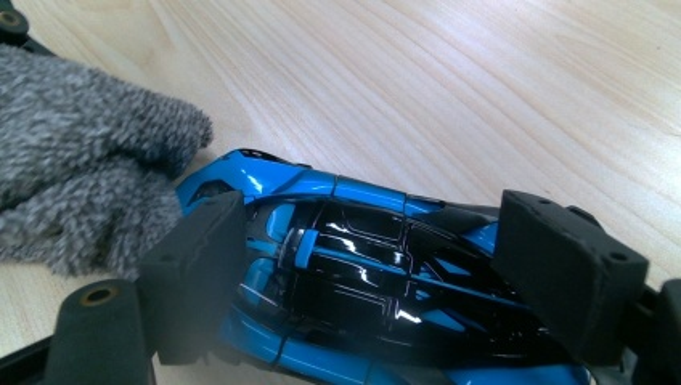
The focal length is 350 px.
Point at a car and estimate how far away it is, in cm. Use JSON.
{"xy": [375, 303], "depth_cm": 9.7}
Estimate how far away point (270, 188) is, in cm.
12.0
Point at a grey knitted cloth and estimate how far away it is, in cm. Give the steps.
Position in the image: (103, 140)
Edge pixels: (62, 273), (109, 77)
Size in the image = √((109 − 62)² + (273 − 77)²) = 202 px
True size ≈ 6.4 cm
Depth = focal length × true size / size in the image = 350 × 6.4 / 202 = 11.1 cm
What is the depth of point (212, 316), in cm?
7.2
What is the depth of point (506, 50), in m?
0.182
